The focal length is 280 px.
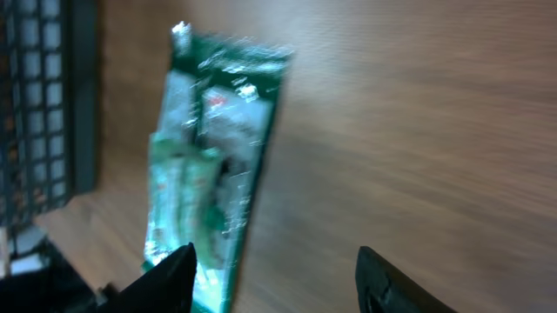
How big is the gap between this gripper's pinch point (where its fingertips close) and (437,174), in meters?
0.124

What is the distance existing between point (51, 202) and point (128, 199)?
0.118 meters

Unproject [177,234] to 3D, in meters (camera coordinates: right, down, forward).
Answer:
(-0.091, 0.073, 0.261)

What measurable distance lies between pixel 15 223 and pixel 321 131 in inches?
17.08

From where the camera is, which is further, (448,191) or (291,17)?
(291,17)

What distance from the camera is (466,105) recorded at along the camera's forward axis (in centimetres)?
15.5

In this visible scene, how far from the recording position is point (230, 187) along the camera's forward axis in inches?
10.14

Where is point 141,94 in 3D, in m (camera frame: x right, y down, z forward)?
(-0.163, -0.074, 0.340)

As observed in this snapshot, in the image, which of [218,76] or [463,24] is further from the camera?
[218,76]

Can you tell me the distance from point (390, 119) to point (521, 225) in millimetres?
89

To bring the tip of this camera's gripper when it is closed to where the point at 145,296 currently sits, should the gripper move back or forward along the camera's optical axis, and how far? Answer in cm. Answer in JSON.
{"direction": "back", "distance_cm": 3.3}

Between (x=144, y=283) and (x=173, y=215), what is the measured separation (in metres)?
0.201

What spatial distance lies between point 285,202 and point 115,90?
0.290 meters

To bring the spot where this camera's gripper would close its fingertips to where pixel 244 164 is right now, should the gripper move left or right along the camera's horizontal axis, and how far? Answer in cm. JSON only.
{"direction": "left", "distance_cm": 2.7}

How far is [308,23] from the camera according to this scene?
0.666 ft

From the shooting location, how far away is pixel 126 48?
0.345m

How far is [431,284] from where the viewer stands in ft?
0.588

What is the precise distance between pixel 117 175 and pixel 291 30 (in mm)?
332

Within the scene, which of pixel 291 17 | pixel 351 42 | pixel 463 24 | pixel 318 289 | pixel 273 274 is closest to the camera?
pixel 463 24

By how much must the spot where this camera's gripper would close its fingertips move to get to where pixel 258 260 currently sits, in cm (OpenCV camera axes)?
(-1.7, 6.4, 17.1)

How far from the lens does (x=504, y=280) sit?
0.157 meters

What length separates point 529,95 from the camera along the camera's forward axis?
0.140 m

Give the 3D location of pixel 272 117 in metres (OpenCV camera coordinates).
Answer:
(-0.002, -0.031, 0.230)

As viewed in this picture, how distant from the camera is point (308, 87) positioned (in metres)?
0.210

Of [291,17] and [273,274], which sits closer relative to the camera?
[291,17]

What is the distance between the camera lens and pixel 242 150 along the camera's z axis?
243 mm

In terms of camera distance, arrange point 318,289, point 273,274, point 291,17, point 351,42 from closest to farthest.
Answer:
point 351,42 < point 291,17 < point 318,289 < point 273,274
